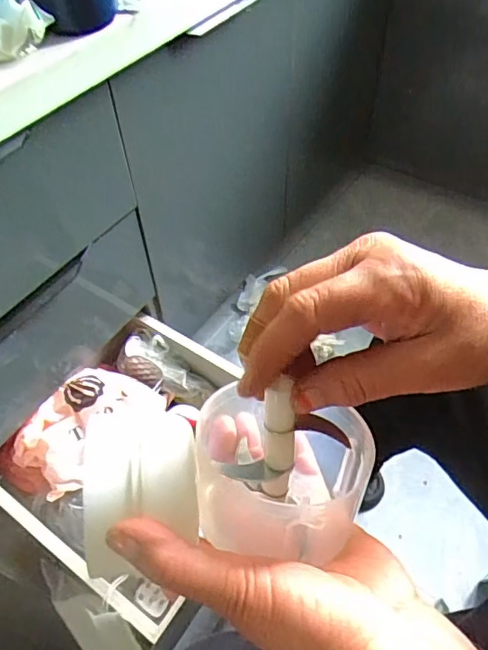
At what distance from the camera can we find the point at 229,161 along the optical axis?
125.4cm

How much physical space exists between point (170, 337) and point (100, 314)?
0.16m

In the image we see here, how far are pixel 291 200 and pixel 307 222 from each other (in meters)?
0.08

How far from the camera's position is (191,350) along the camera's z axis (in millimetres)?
899

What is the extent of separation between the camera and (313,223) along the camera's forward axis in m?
1.42

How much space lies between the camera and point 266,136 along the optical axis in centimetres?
125.0

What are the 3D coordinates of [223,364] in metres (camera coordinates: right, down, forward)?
(-0.036, 0.067, 0.869)

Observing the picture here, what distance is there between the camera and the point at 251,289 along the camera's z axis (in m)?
1.23

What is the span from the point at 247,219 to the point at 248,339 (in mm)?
1219

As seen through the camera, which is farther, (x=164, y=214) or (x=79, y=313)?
(x=164, y=214)

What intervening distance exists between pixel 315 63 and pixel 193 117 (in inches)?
11.20

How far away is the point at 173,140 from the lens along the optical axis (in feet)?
3.75

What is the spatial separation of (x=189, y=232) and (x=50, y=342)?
20.42 inches

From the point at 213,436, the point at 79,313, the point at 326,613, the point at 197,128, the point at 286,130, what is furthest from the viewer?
the point at 286,130

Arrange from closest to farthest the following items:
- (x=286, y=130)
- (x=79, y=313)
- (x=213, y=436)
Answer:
(x=213, y=436), (x=79, y=313), (x=286, y=130)

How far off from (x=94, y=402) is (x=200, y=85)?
0.64 m

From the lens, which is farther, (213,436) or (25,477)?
(25,477)

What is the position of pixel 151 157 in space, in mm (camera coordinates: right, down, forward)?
(-212, -386, 1172)

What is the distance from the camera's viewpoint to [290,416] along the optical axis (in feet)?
0.78

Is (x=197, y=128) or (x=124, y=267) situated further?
(x=124, y=267)

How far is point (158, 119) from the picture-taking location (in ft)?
3.52

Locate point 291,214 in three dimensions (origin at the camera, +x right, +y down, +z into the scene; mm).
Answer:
(132, -308, 1434)

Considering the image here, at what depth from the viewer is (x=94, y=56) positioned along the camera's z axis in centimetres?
57.6
